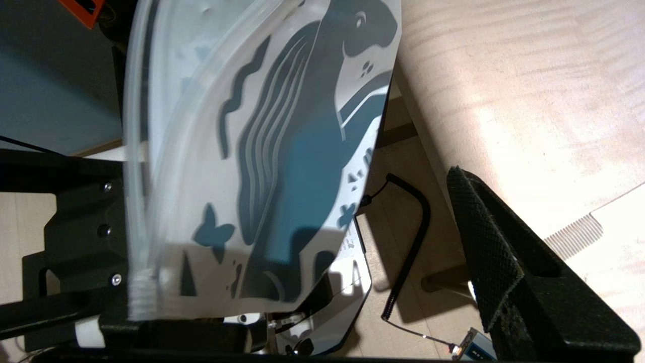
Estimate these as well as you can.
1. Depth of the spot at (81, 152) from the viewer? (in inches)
46.3 inches
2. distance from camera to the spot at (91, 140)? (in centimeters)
112.7 centimeters
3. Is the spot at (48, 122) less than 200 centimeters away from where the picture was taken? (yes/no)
yes
